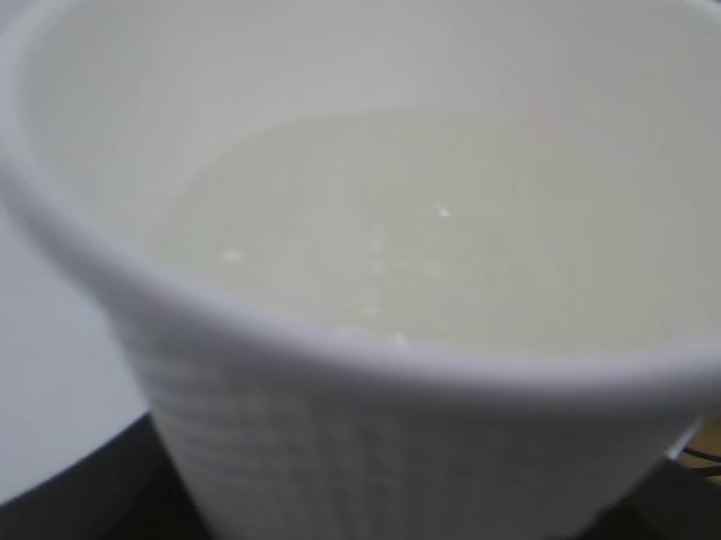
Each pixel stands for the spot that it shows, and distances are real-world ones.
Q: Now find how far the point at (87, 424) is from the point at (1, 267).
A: 15.4 centimeters
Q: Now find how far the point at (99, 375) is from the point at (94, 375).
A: 0.3 centimeters
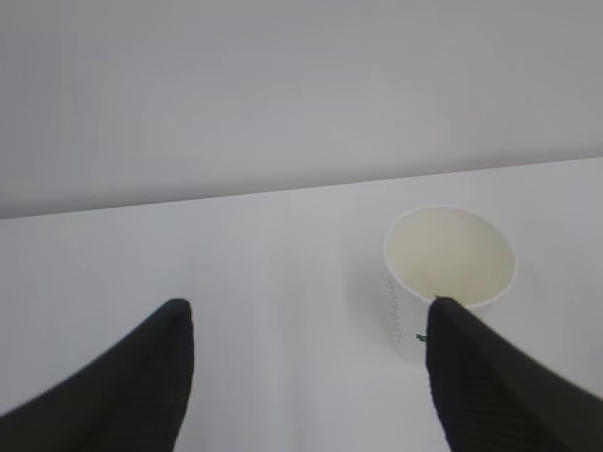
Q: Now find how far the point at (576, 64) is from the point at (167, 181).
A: 45.9 centimeters
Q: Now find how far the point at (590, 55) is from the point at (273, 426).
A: 46.0 centimeters
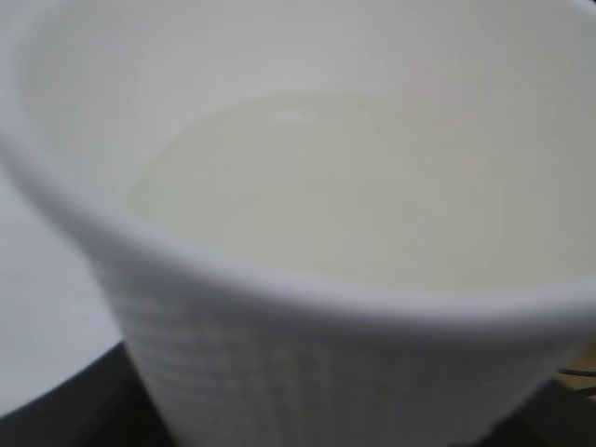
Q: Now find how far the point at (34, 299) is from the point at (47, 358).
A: 5.4 centimeters
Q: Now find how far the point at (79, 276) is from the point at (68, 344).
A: 6.2 centimeters
